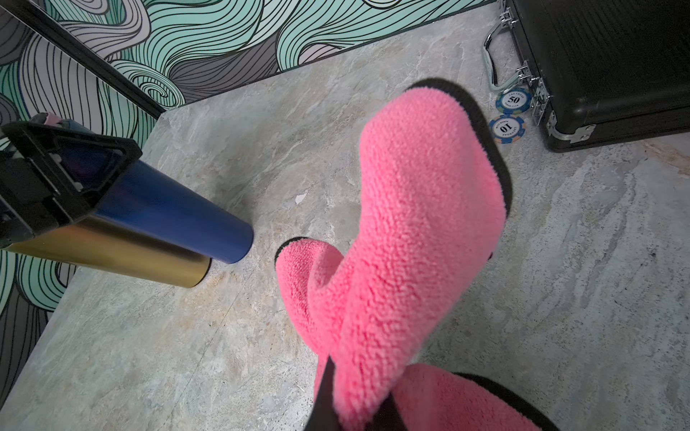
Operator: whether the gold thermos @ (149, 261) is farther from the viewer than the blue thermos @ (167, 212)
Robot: yes
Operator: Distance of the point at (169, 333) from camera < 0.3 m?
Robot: no
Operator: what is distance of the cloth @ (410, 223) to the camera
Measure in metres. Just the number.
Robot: 0.069
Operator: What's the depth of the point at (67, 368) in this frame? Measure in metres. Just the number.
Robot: 0.420
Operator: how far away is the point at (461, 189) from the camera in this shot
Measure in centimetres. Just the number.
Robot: 7.5
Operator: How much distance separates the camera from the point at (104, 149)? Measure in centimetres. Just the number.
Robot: 20.7
